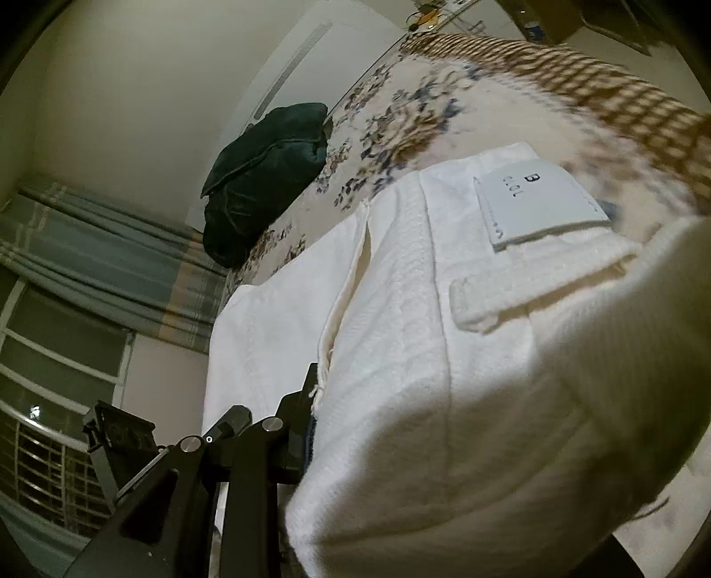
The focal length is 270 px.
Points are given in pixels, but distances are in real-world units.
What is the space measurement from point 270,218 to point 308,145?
42.8cm

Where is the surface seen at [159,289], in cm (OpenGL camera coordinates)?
(-147.5, 8.6, -170.4)

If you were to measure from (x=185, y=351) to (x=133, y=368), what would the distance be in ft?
1.41

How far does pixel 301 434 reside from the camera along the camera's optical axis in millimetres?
79

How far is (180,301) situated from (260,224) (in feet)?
3.34

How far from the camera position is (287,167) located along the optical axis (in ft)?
3.61

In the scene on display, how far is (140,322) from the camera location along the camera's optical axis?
150.6cm

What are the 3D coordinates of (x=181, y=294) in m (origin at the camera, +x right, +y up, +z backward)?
(-1.322, 0.053, -1.814)

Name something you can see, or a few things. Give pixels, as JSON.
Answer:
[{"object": "curtained window", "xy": [66, 311]}, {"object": "dark green velvet cushion", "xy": [263, 177]}, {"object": "white label", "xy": [537, 205]}, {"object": "pants", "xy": [421, 332]}]

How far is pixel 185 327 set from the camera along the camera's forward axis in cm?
172.3

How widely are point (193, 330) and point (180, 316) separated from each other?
14.5 cm

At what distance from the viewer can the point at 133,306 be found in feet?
4.95

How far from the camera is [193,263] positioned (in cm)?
199.8

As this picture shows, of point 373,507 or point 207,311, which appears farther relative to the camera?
point 207,311

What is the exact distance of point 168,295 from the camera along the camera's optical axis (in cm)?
173.8

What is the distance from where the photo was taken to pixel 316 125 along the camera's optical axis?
1.15 metres
